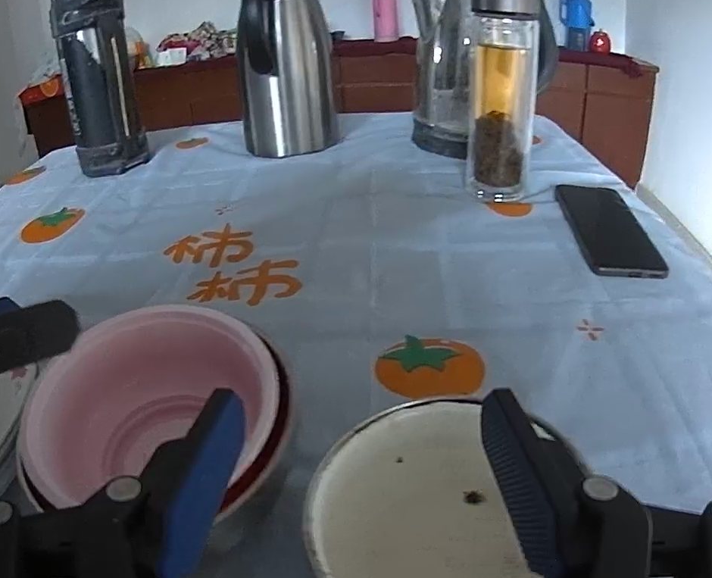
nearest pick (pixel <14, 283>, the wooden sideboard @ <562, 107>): Pixel <14, 283>
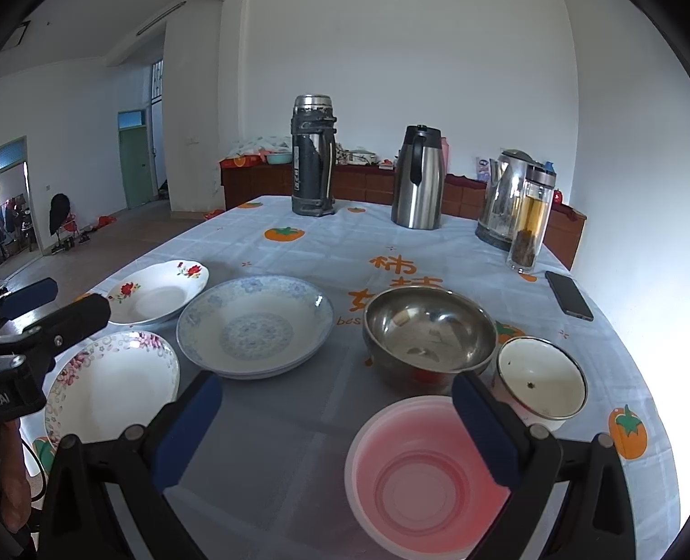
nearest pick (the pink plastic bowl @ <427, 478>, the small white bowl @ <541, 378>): The pink plastic bowl
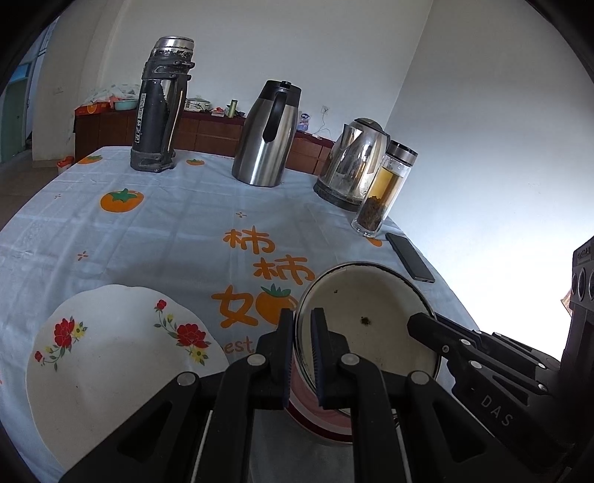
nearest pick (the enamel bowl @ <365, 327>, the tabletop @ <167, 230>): The enamel bowl
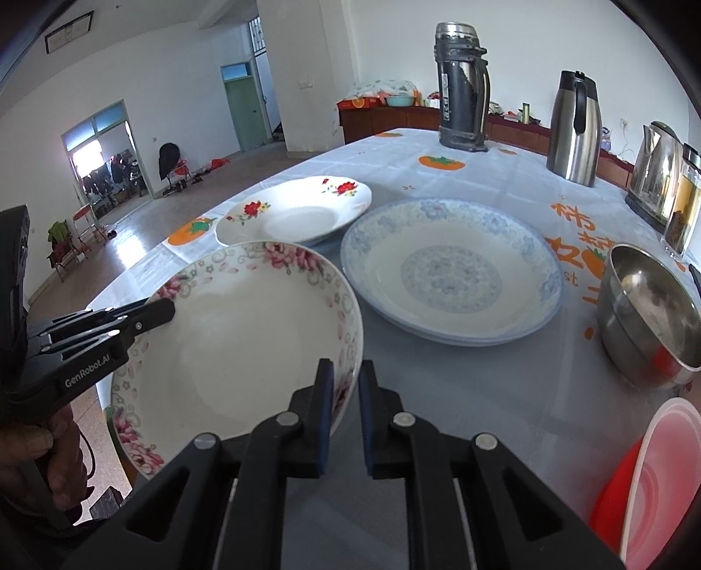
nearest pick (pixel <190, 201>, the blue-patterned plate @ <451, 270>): The blue-patterned plate @ <451, 270>
